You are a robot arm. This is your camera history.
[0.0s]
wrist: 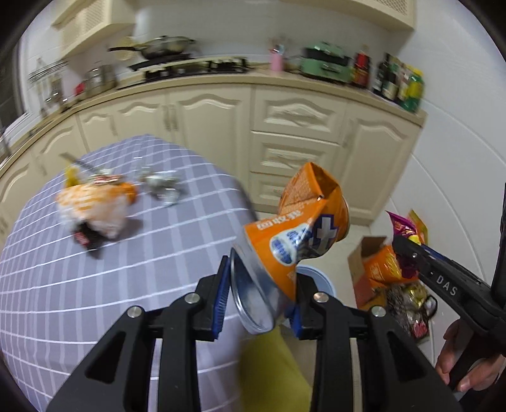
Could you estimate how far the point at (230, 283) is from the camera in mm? approx. 103 mm
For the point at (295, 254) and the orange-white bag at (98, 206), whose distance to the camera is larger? the orange-white bag at (98, 206)
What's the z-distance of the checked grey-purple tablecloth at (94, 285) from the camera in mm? approx. 145 mm
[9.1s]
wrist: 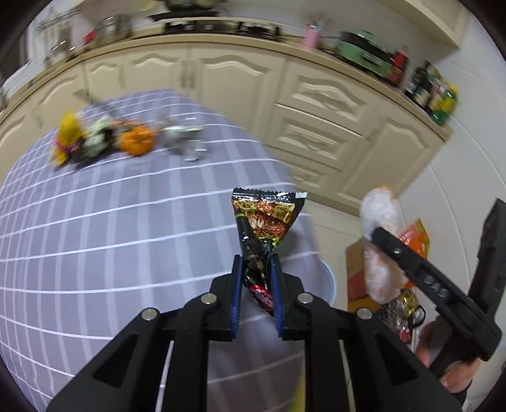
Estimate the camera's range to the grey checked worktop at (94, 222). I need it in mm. approx. 138 mm
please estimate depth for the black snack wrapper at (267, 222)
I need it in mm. approx. 124 mm
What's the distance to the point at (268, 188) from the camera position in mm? approx. 193 mm
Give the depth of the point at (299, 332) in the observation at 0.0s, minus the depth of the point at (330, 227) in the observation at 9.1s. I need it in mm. -1016 mm
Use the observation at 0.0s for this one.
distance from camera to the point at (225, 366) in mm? approx. 115 mm
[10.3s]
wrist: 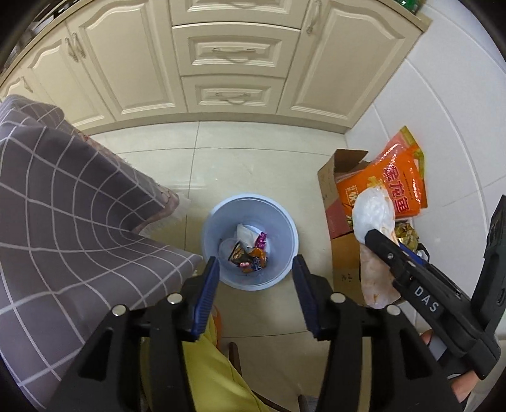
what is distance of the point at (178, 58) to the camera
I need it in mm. approx. 482 mm
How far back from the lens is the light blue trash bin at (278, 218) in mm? approx. 549 mm
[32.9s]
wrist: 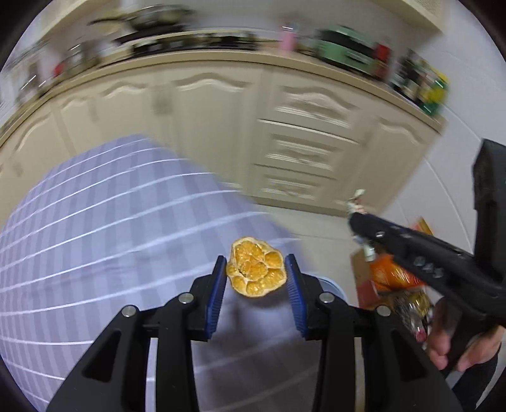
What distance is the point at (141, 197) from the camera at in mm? approx. 188 mm
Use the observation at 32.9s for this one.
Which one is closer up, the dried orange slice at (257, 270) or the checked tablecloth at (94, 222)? the dried orange slice
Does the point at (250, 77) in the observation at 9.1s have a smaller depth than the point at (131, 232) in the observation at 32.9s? no
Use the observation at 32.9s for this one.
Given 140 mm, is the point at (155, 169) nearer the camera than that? no
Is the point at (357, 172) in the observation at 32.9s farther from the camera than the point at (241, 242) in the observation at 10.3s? yes
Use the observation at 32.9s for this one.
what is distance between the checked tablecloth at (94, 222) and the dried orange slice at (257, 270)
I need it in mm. approx. 186 mm
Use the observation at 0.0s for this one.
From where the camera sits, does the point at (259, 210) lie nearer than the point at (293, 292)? no
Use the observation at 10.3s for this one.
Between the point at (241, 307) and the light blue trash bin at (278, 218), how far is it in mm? approx. 378 mm
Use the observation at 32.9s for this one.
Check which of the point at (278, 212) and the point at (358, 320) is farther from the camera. the point at (278, 212)
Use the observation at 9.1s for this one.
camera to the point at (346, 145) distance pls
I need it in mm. approx. 781 mm
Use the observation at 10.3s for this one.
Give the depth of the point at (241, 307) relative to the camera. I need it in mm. approx. 669 mm
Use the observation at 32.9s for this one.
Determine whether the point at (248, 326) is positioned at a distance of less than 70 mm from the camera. no
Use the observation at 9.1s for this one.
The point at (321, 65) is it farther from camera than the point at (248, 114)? no
